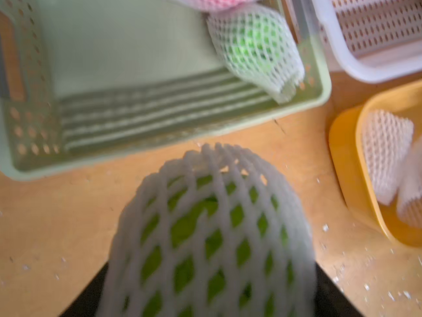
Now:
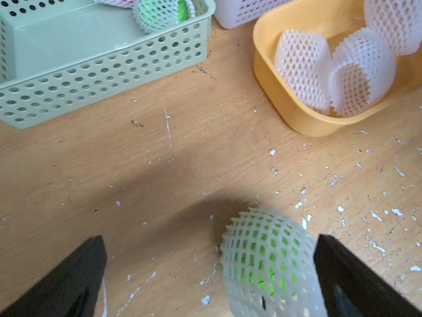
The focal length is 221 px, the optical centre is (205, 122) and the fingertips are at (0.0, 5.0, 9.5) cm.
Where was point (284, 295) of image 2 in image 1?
out of view
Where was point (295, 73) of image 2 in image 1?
[377, 167]
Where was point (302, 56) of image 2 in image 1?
[389, 150]
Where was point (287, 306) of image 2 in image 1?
out of view
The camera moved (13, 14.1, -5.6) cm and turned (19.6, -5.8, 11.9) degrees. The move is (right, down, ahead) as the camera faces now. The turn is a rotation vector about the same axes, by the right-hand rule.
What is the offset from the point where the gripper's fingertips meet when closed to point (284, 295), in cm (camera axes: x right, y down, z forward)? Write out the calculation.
Match in image 1: out of view, so can't triangulate
Estimated depth ≈ 14.3 cm
Right of the camera ≈ 5.1 cm
Down from the camera ≈ 10.5 cm
Offset = (right, down, depth) − fingertips = (5.1, 10.5, 14.3) − (0.0, 5.0, 9.5) = (5.1, 5.5, 4.8) cm
Would the fingertips close on that exact spot? no
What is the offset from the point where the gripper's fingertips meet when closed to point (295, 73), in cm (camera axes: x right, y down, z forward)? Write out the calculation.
Match in image 1: (377, 167)
Lens distortion: small
With the camera's turn undone = (377, 167) rotated by (-19.6, 5.8, -11.9) degrees = (456, 214)
Disparity in x = 456 − 295 = 161 px
Pixels from centre = 456 − 205 = 251 px
Depth = (focal length × move right − pixels from centre × move ahead) / disparity = (221 × 13 − 251 × (-5.6)) / 161 = (2873 − (-1405.6)) / 161 = 4278.6 / 161 = 26.6 cm
Right of the camera ≈ 10.8 cm
Down from the camera ≈ -5.6 cm
Offset = (right, down, depth) − fingertips = (10.8, -5.6, 26.6) − (0.0, 5.0, 9.5) = (10.8, -10.6, 17.1) cm
Would the fingertips close on that exact spot? no
